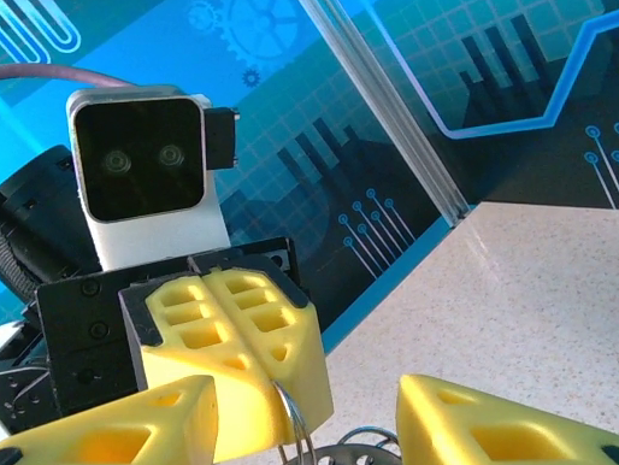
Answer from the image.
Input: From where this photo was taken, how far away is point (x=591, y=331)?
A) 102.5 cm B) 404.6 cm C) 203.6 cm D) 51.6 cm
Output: D
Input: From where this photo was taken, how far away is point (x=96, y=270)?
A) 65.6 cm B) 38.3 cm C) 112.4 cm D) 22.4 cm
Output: D
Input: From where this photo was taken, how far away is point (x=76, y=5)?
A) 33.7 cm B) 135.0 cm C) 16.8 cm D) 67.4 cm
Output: D
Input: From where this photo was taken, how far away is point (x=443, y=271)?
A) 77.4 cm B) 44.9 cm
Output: A
